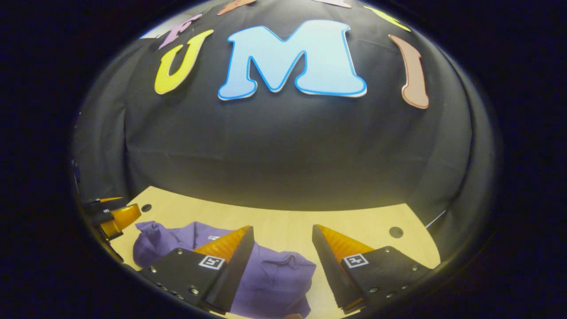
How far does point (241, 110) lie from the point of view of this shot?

Approximately 31.7 centimeters

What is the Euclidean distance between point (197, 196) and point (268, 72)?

Approximately 52.5 centimeters

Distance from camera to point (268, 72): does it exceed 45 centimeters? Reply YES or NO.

NO

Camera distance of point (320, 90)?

Approximately 26.1 centimeters

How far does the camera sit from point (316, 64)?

Approximately 23.6 centimeters

